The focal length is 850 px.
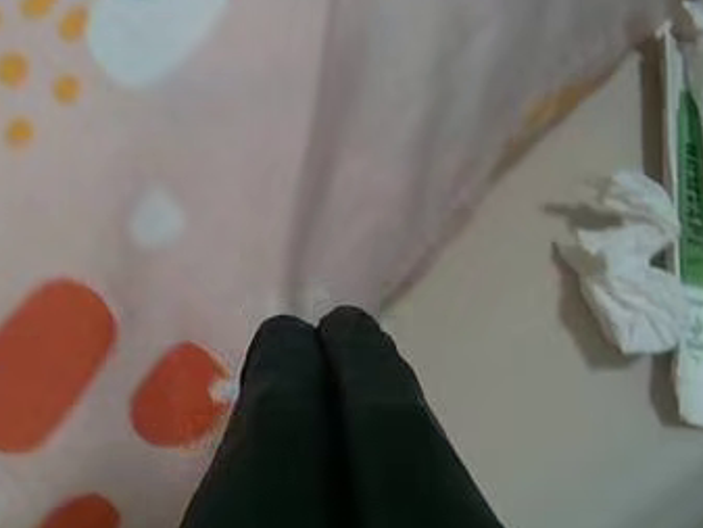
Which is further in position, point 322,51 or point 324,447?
point 322,51

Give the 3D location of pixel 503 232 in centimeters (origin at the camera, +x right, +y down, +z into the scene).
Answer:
(5.1, -1.1, 29.6)

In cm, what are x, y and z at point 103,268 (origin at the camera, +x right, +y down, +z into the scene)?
(-5.3, 0.1, 17.7)

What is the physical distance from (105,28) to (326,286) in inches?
3.09

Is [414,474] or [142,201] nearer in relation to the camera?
[414,474]

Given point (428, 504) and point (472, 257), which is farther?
point (472, 257)

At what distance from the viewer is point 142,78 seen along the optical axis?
0.595 ft

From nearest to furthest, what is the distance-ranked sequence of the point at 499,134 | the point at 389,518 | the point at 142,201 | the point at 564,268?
the point at 389,518 → the point at 142,201 → the point at 499,134 → the point at 564,268

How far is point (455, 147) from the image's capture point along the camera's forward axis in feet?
0.727

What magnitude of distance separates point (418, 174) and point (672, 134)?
0.133m

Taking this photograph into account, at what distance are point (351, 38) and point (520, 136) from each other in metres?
0.074

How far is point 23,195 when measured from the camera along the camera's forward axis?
0.173 metres

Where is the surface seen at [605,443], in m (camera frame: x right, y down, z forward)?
(0.078, 0.056, 0.275)

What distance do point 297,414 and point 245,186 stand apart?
0.116 meters

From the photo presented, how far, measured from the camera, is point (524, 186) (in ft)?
0.990

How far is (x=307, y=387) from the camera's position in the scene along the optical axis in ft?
0.271

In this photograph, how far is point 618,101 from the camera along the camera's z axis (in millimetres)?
313

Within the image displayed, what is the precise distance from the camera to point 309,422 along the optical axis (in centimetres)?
7.7

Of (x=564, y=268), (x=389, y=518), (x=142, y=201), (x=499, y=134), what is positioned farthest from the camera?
(x=564, y=268)

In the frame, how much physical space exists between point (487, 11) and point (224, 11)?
67mm

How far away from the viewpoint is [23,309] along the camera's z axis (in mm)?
171

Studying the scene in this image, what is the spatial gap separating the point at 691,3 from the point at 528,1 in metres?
0.132

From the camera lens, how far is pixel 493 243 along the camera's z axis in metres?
0.295
